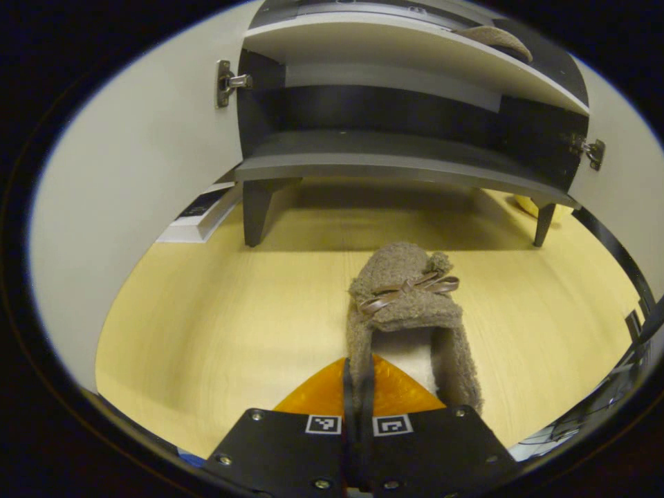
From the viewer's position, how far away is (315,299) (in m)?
0.220

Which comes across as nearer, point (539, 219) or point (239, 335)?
point (239, 335)

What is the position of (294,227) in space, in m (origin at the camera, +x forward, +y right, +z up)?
(0.310, -0.053, 0.034)

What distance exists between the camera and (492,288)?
0.214 meters

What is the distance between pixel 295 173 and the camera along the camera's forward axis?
0.621 ft

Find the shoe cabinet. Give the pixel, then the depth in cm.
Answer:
(393,166), 17.7 cm

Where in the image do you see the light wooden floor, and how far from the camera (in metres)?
[220, 325], 0.196 metres

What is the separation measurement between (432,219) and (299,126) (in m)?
0.315

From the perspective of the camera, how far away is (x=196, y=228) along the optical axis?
28.0 cm

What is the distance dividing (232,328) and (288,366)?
0.073 metres

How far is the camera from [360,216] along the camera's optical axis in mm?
328

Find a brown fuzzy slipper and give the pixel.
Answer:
(407,290)

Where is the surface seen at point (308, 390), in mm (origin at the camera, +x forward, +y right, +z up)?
(92, -14, -82)

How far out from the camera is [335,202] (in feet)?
1.184

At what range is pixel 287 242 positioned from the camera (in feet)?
0.941

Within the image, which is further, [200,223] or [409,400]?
[200,223]

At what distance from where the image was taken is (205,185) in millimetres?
150

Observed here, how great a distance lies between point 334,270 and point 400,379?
0.162 meters

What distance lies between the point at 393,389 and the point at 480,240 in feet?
0.953

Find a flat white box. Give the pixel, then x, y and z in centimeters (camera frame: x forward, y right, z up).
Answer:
(200, 214), at (29.6, -20.5, 6.0)

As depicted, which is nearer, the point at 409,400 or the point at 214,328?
the point at 409,400
